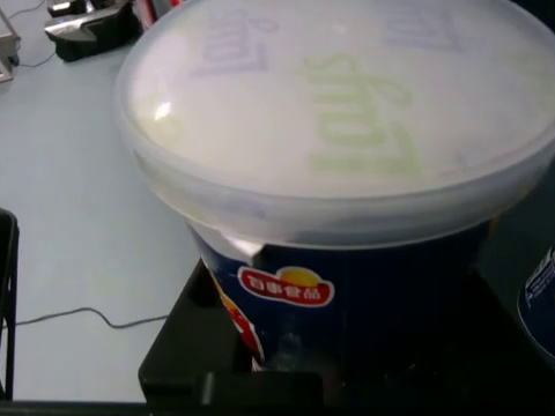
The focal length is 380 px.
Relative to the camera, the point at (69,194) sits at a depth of 1.62 metres.
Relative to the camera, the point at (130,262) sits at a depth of 1.39 metres.
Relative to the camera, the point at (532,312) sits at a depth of 0.22 metres.
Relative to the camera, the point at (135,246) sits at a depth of 1.42 metres.
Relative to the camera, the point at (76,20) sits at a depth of 2.34 metres.
